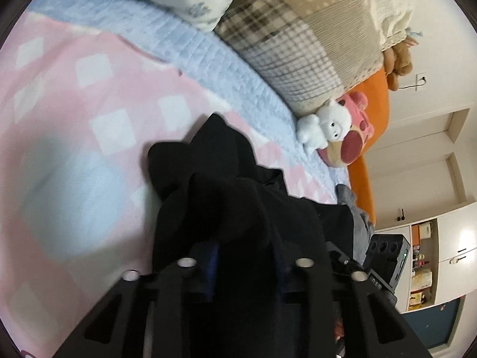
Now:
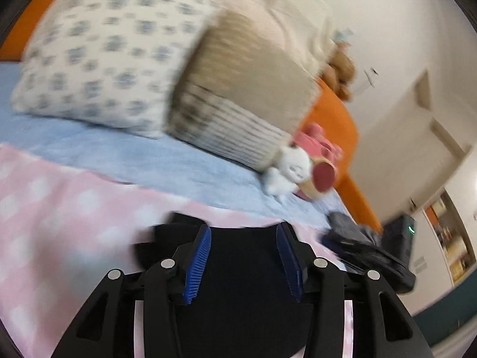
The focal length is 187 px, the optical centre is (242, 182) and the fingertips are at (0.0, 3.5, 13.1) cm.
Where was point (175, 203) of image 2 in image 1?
[217, 107]
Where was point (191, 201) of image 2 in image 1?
[235, 112]
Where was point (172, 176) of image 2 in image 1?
[214, 75]
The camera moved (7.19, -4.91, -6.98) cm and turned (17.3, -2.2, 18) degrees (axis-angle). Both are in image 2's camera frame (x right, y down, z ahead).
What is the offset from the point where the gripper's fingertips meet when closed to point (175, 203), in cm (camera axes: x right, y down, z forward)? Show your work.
Same point in image 1: (217, 107)
Lens distortion: small
With the camera's turn undone = (217, 107) rotated by (-17.3, 2.2, -18) degrees = (214, 176)
Parallax in x = 214 - 175 = 39 px
Pixels from centre = 214 - 242 = -28 px
Depth = (focal length * move right - pixels from centre * move ahead) / parallax = (187 * 7.19 - (-28) * (-6.98)) / 39 = (1344.53 - 195.44) / 39 = 1149.09 / 39 = 29.5 cm
Right of the camera: about -11.1 cm
Down from the camera: about 3.5 cm
From the fingertips = (right, down, depth) - fingertips = (-11.1, 3.5, 29.5) - (0.0, 3.5, 13.1) = (-11.1, 0.0, 16.4) cm
Would the fingertips close on that exact spot? no
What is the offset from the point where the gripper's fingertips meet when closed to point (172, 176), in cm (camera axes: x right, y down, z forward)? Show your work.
Same point in image 1: (214, 75)
Lens distortion: noticeable, but triangulation still works here
With the camera's turn undone = (214, 75) rotated by (-17.3, 2.2, -18) degrees = (204, 151)
Parallax in x = 204 - 172 = 32 px
Pixels from centre = 204 - 242 = -38 px
Depth = (focal length * move right - pixels from centre * move ahead) / parallax = (187 * 7.19 - (-38) * (-6.98)) / 32 = (1344.53 - 265.24) / 32 = 1079.29 / 32 = 33.7 cm
Right of the camera: about -13.4 cm
Down from the camera: about -1.2 cm
From the fingertips = (right, down, depth) - fingertips = (-13.4, -1.2, 33.7) - (0.0, 3.5, 13.1) = (-13.4, -4.7, 20.6) cm
Would the fingertips close on that exact spot? no
